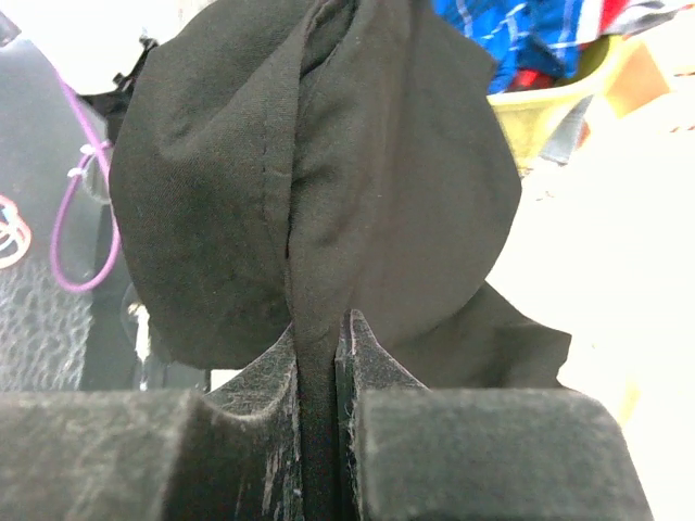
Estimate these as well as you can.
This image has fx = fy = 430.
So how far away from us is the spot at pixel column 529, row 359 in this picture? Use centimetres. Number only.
35.1
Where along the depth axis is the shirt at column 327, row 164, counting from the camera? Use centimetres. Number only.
11.2
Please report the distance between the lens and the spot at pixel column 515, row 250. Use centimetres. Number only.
45.3
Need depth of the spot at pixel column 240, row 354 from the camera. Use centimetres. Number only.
16.6
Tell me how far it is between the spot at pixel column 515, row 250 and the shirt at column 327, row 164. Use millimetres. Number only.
387
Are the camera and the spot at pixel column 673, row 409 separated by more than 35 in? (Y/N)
N.
